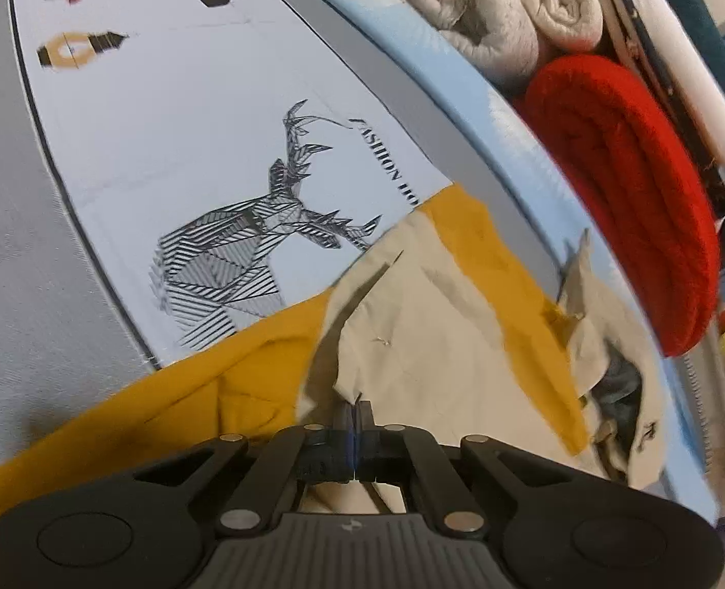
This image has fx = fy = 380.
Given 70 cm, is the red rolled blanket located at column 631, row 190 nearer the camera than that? yep
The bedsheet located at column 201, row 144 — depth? 23.7 cm
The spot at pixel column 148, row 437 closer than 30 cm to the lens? yep
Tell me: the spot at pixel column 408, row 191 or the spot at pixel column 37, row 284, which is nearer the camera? the spot at pixel column 37, row 284
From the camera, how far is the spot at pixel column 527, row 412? 26.5 cm
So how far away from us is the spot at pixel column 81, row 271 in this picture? 16.3 cm
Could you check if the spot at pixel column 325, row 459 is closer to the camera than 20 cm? yep
